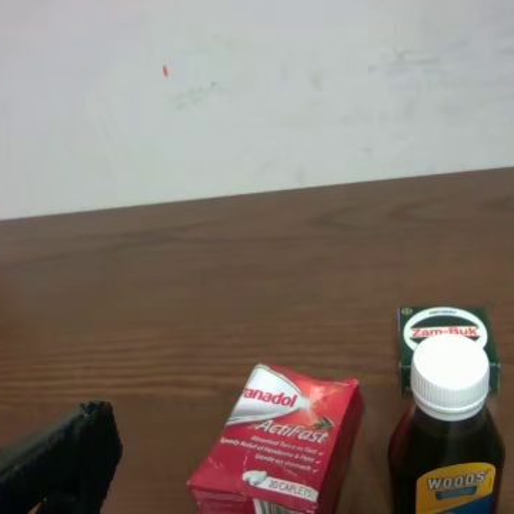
Q1. A person stands in front of the camera, facing it. Which of their hands, right or left, is nearer to the white cap at (451, 377)? Answer in JSON.
A1. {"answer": "left"}

Q2. Which edge of the photo, right or left, is the green Zam-Buk box at (426, 321) nearer to? Answer in JSON.
A2. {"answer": "right"}

Q3. To bring the green Zam-Buk box at (426, 321) to the middle of the view, should the viewport pan left or right? Answer in JSON.
A3. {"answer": "right"}

